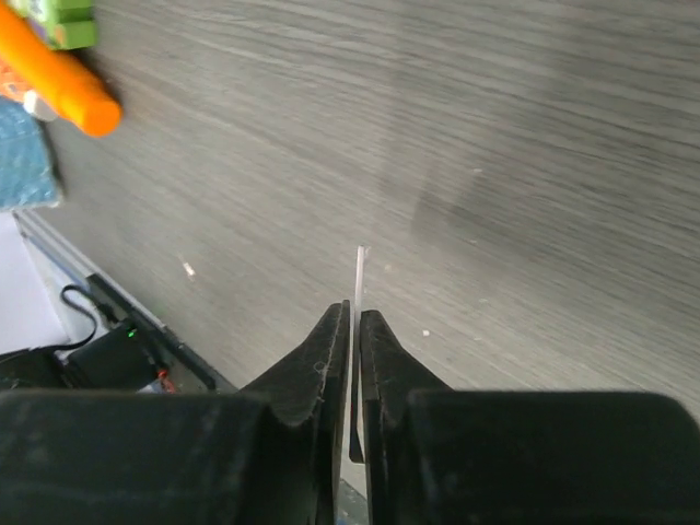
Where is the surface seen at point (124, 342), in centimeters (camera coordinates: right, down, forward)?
(-20.4, 7.3, 43.1)

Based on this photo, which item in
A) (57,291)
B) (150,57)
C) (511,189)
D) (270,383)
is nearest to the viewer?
(270,383)

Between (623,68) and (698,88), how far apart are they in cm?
1.7

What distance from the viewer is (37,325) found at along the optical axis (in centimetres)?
70.9

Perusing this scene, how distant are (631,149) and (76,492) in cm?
13.3

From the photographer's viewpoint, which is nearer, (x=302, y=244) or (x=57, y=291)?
(x=302, y=244)

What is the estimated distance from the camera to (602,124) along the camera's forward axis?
0.120 meters

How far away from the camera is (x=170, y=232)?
0.326 meters

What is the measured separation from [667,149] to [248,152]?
0.171m

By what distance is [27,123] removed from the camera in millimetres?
382

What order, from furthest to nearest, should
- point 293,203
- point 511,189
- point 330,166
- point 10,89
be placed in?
1. point 10,89
2. point 293,203
3. point 330,166
4. point 511,189

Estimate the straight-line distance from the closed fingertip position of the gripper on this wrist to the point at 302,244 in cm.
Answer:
8.9

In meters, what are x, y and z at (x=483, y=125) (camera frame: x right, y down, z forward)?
(0.041, -0.042, 0.142)

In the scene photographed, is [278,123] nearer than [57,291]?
Yes

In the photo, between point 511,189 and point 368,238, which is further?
point 368,238

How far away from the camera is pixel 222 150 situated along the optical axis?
0.787 ft

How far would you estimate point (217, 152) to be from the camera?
9.59 inches

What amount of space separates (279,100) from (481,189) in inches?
3.73

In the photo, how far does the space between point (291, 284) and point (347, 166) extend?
0.089 meters

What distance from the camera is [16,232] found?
63.0cm

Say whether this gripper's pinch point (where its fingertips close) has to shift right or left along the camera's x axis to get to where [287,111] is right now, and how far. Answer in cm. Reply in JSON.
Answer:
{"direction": "left", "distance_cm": 2.7}

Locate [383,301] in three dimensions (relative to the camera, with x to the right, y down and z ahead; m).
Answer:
(0.015, 0.017, 0.210)

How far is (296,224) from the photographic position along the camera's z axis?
0.745ft

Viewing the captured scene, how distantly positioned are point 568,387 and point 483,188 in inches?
3.04

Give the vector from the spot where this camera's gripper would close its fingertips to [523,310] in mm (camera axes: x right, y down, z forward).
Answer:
(59, -1, 13)

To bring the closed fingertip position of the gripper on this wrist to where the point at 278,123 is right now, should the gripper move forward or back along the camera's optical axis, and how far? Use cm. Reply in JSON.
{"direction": "forward", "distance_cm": 5.3}

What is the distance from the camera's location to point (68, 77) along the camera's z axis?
27.4 cm
